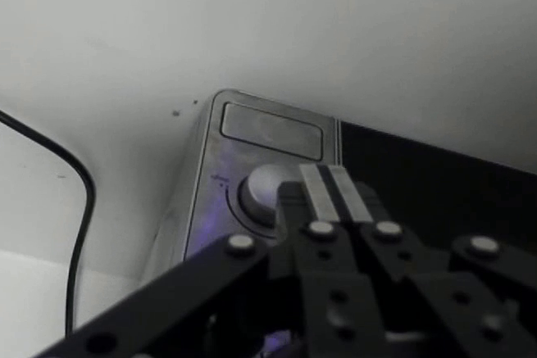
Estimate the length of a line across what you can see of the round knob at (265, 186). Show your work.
True size: about 3.2 cm
Opposite edges: (249, 219), (277, 165)
Size in the image = sqrt((277 - 249)^2 + (219 - 165)^2) = 61 px
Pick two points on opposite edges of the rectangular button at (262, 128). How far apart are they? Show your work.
True size: about 5.7 cm
Opposite edges: (222, 118), (319, 144)
Size in the image = sqrt((319 - 222)^2 + (144 - 118)^2) = 100 px
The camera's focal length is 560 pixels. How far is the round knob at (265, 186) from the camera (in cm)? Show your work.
Depth = focal length * true size / size in the image = 560 * 3.2 / 61 = 29.4 cm
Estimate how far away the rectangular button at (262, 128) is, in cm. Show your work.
Depth = focal length * true size / size in the image = 560 * 5.7 / 100 = 31.9 cm
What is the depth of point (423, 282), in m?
0.104
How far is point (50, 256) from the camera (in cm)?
54.8
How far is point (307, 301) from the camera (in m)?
0.095
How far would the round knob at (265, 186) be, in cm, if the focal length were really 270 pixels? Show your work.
Depth = focal length * true size / size in the image = 270 * 3.2 / 61 = 14.2 cm
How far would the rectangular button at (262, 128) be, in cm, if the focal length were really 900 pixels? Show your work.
Depth = focal length * true size / size in the image = 900 * 5.7 / 100 = 51.3 cm
